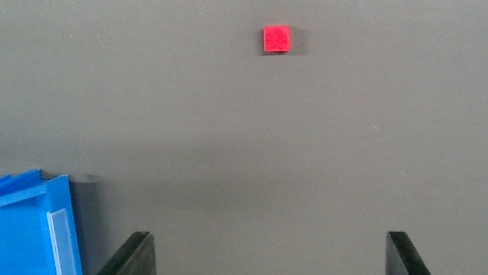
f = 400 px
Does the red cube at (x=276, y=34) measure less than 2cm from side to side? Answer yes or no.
no
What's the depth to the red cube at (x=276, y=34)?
Approximately 0.579m.
